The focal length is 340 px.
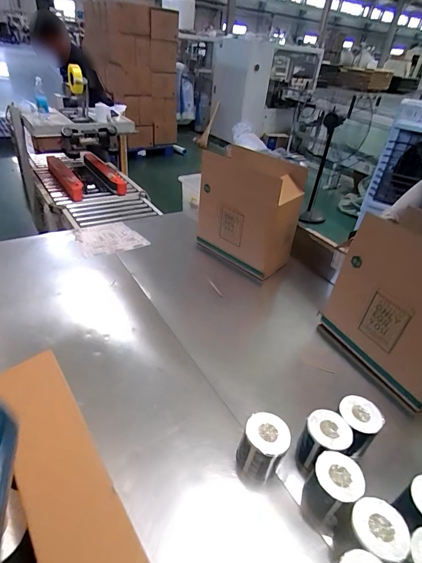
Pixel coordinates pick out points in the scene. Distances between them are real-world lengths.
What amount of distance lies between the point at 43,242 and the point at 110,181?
110.3 cm

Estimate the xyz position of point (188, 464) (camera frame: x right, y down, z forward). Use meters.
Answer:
(-0.051, 0.413, 0.760)

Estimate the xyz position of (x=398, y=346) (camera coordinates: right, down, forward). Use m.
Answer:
(0.511, 0.178, 0.913)

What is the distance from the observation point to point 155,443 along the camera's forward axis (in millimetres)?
812

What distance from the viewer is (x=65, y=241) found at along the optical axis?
4.890 ft

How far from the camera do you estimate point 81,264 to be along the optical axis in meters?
1.376

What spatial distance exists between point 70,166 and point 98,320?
5.418 ft

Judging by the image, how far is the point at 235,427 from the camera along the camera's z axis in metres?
0.809

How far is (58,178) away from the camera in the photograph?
249.1 cm

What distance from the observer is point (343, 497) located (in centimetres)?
61.7

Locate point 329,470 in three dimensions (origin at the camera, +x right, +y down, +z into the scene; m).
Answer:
(0.231, 0.370, 0.655)

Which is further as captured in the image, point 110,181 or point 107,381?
point 110,181

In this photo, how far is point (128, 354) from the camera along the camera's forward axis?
105.4 cm

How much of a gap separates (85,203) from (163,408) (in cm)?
200.6

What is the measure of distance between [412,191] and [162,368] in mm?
964

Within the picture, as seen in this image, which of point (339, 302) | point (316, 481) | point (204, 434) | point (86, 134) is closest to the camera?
point (316, 481)

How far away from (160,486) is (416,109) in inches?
91.22

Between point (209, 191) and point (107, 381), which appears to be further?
point (209, 191)

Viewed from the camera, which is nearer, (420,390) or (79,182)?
(420,390)

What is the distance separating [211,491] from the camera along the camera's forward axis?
71.3 cm

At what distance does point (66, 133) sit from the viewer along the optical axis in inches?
79.82

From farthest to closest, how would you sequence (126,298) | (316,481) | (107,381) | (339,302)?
(126,298)
(339,302)
(107,381)
(316,481)

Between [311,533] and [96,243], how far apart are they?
1260 mm
